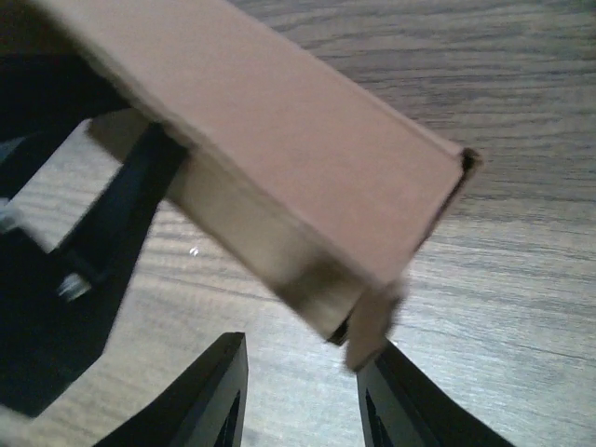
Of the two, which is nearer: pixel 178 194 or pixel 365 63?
pixel 178 194

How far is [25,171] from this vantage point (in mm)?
117

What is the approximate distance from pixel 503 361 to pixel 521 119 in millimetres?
113

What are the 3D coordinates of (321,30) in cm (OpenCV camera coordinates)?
(1.4, -10.4, 19.4)

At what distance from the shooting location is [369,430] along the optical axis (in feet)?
0.293

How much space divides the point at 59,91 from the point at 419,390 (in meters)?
0.085

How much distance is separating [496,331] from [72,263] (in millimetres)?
177

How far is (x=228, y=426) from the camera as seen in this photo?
0.285 ft

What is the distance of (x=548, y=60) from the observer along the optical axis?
0.517 feet

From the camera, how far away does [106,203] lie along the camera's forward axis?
87 mm

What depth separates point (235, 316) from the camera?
0.225 metres

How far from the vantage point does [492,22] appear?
0.165 meters

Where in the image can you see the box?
[280, 158]

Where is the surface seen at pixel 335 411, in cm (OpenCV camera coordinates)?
(2.2, 10.6, 20.5)

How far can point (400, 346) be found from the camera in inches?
7.44

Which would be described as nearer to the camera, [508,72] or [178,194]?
[178,194]
